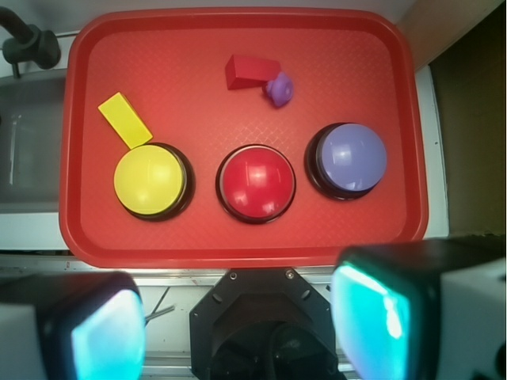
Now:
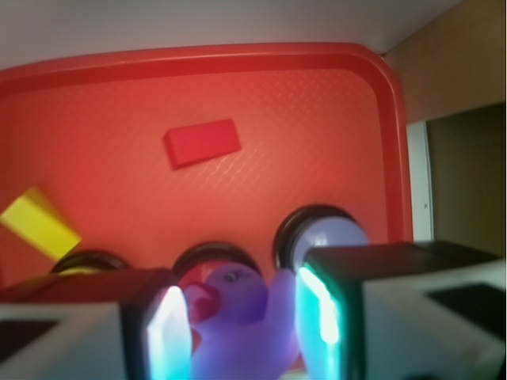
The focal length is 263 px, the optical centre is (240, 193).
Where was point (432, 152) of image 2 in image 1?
[440, 99]
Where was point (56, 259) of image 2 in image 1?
[132, 149]
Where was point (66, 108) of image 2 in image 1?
[157, 43]
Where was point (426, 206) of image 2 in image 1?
[436, 143]
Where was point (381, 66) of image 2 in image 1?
[391, 28]
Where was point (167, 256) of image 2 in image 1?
[218, 153]
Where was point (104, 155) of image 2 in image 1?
[180, 77]
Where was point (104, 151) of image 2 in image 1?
[180, 74]
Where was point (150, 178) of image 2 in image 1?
[212, 95]
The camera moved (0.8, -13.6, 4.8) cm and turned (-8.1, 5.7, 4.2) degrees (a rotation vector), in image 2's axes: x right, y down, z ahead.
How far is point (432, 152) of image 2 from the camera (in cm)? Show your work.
Match in image 1: (440, 99)
Lens distortion: too large to triangulate
Depth: about 26.2 cm
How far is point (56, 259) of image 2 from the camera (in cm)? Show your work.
Match in image 1: (132, 149)
Lens distortion: too large to triangulate
Depth: about 21.8 cm
